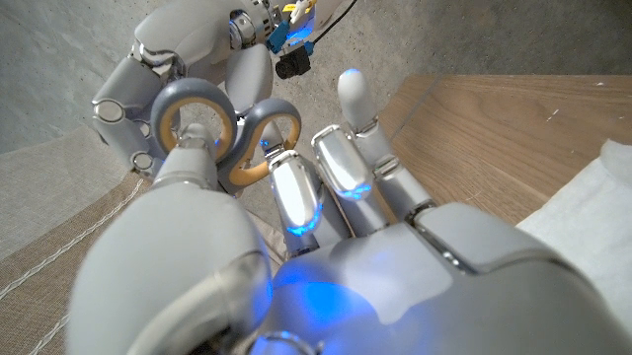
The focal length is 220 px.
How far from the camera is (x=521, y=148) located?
0.771 ft

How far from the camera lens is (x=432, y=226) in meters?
0.070

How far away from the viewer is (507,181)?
0.231m

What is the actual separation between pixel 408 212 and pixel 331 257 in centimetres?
4.8

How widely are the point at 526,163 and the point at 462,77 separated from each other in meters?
0.250

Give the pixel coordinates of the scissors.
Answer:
[225,139]

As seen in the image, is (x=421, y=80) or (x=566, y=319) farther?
(x=421, y=80)

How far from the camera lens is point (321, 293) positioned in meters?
0.062

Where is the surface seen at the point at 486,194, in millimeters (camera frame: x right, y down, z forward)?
(195, 12, 245)

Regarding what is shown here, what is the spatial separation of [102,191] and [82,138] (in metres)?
0.250

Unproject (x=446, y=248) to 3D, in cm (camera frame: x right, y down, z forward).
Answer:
(3.8, 1.7, 6.1)

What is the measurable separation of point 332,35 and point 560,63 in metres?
0.676

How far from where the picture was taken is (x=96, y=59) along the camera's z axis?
0.744 metres

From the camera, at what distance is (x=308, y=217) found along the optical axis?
0.074 meters

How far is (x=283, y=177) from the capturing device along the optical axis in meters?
0.084

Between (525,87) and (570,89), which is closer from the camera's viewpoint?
(570,89)

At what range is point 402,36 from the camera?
0.660m

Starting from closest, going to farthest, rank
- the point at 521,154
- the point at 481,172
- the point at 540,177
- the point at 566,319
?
the point at 566,319 → the point at 540,177 → the point at 521,154 → the point at 481,172
